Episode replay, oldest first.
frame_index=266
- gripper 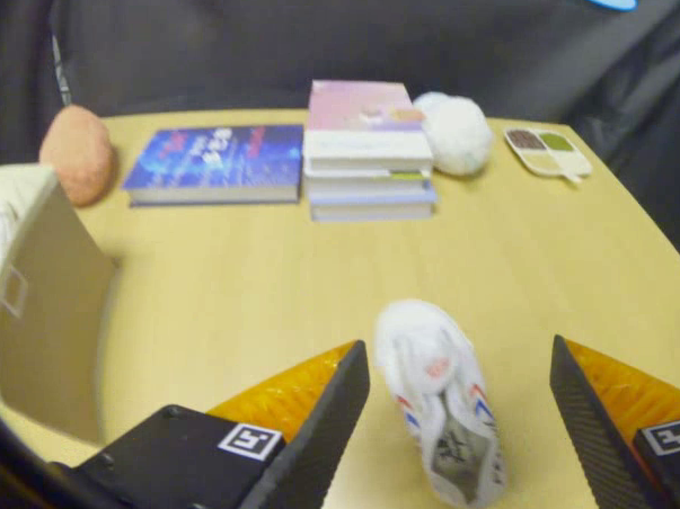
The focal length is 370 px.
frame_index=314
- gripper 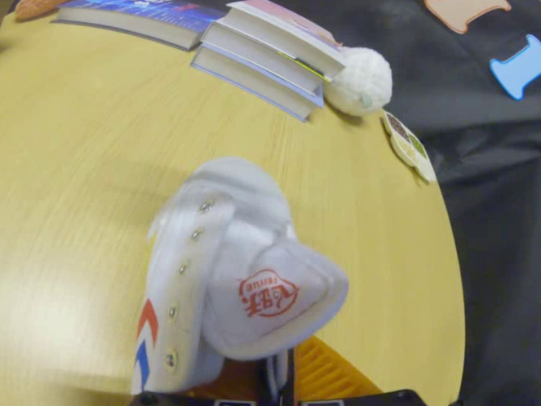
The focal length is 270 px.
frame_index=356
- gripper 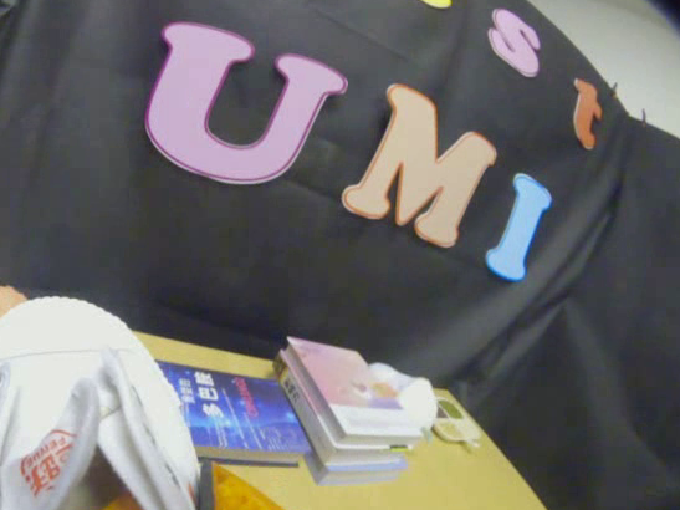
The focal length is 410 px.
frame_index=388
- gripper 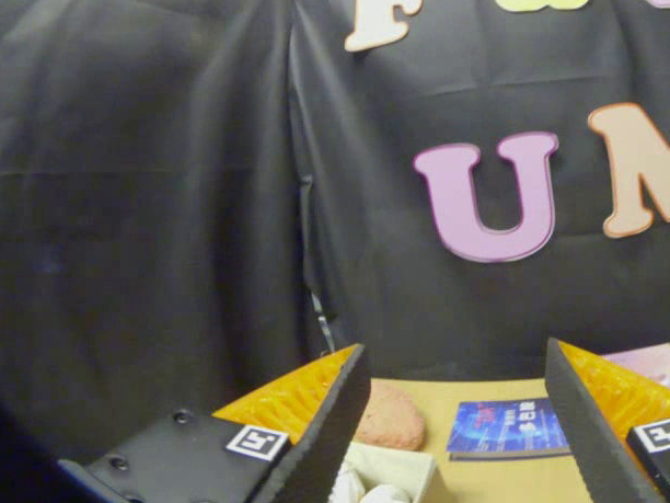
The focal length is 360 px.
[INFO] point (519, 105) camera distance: 64.8 cm
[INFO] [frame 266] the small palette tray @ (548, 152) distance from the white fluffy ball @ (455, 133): 24.7 cm
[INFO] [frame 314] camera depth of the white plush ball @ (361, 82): 32.7 cm
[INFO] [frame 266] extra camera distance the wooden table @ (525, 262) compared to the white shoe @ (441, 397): 15.8 cm
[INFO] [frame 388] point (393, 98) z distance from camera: 80.0 cm
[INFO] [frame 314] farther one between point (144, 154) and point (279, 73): point (279, 73)
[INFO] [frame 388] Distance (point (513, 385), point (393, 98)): 81.2 cm
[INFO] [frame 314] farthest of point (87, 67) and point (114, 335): point (87, 67)
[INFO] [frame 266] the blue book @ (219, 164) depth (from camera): 50.3 cm
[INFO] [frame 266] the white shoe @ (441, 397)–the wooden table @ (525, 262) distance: 25.1 cm
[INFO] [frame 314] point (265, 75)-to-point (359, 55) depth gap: 4.5 cm
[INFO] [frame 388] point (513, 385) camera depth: 64.2 cm
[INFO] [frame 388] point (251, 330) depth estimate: 82.9 cm
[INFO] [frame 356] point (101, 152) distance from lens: 57.8 cm
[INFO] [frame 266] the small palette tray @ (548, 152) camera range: 57.6 cm
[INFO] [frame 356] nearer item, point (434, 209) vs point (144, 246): point (144, 246)
